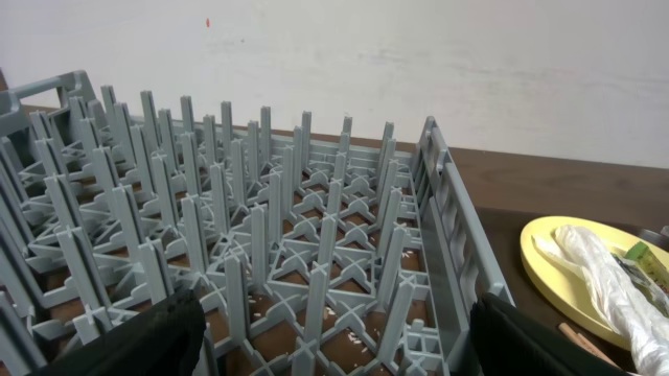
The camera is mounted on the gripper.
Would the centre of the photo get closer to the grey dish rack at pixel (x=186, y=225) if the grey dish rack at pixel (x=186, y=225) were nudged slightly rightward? yes
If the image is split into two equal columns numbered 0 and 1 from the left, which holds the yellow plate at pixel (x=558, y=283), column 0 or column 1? column 1
